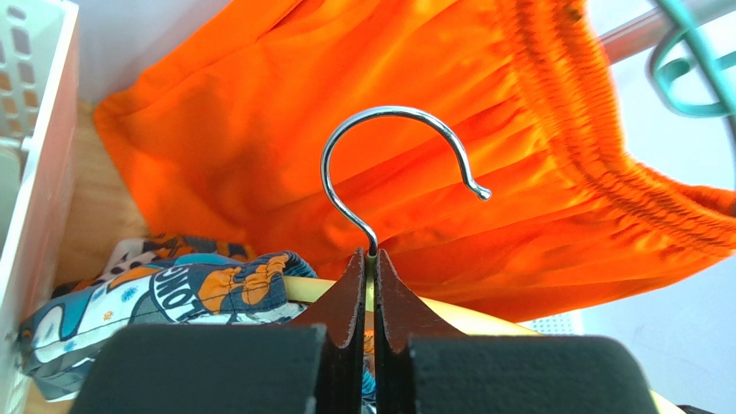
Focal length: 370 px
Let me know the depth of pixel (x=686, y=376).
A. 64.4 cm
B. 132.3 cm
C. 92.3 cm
A.
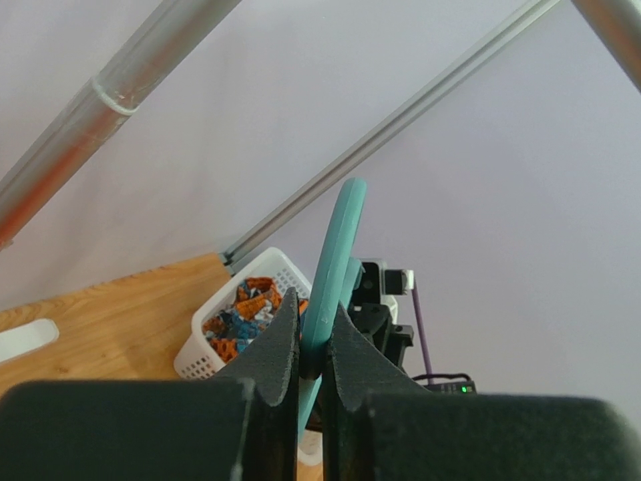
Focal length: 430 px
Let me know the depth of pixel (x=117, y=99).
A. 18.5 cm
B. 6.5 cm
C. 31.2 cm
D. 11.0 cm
A.
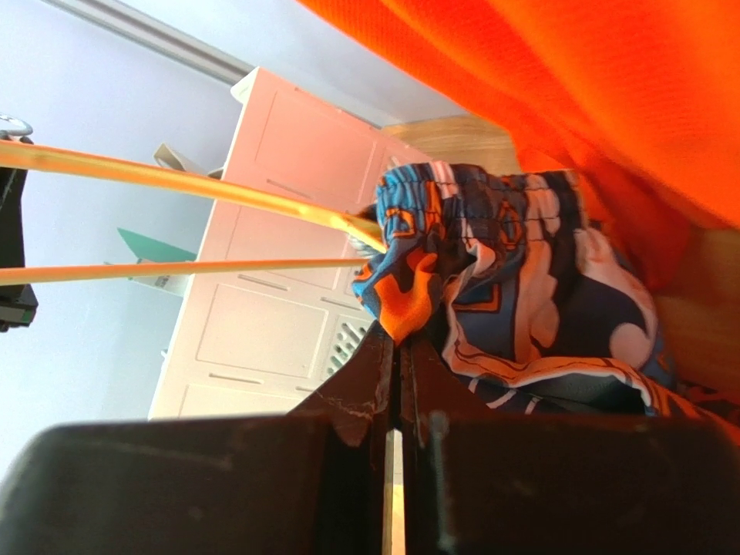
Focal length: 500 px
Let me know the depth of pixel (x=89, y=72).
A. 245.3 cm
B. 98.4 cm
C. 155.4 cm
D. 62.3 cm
D.
